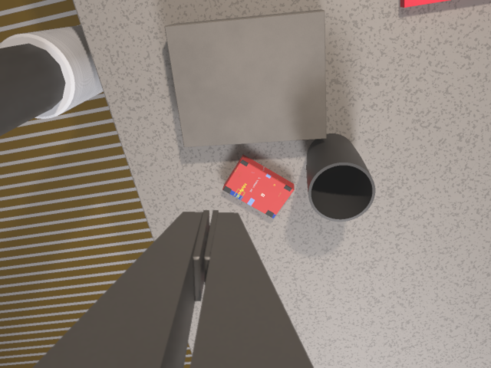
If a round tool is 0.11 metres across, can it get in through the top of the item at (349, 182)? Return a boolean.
False
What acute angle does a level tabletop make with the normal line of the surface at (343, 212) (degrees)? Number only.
0
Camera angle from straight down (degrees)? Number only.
25
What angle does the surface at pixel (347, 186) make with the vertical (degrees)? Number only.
3
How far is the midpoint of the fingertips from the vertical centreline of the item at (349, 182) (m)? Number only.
0.13
